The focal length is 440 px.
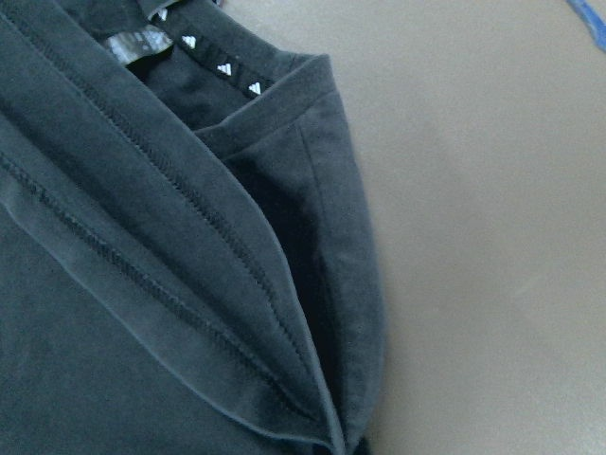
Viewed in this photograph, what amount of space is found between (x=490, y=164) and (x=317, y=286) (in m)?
0.092

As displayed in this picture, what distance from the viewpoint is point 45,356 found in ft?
0.625

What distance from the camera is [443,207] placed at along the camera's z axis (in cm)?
18.9

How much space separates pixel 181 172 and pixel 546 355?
0.171 m

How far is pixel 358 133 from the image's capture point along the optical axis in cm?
19.3

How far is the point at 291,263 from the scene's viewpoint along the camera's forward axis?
0.184 meters

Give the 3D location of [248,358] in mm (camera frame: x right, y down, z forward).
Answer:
(-21, 51, 169)

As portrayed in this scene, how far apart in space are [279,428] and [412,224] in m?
0.099

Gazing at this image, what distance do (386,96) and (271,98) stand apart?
0.051 meters

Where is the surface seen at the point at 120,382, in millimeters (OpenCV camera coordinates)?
(-78, 66, 185)

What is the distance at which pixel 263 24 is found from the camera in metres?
0.199

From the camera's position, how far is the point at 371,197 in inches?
7.51

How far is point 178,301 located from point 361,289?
7.4 centimetres

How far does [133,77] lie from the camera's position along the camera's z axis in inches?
7.54

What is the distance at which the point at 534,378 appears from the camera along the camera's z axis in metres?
0.182

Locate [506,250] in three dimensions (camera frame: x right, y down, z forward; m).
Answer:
(0.086, 0.011, 0.187)

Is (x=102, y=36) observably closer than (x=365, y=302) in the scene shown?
No

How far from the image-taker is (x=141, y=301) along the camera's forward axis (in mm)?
180

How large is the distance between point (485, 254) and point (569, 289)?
0.124 ft
